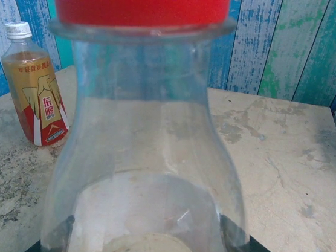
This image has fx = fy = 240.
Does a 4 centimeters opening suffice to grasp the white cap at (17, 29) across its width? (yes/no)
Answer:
Yes.
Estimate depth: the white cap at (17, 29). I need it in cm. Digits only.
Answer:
31.1
